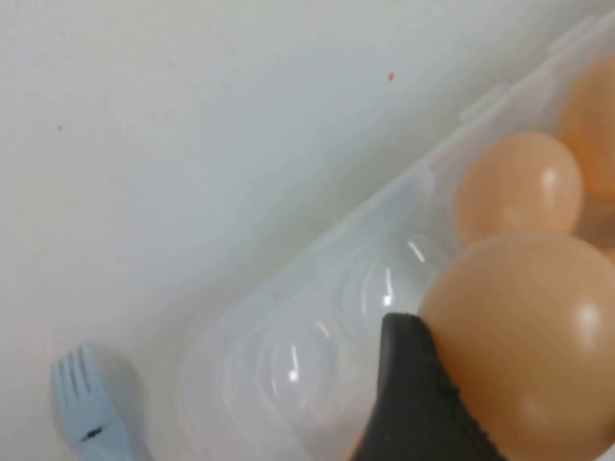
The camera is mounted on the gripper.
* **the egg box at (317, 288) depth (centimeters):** 24
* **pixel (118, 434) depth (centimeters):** 26
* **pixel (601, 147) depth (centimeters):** 20
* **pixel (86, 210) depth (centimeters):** 28
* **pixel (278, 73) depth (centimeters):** 27
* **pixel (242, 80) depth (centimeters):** 27
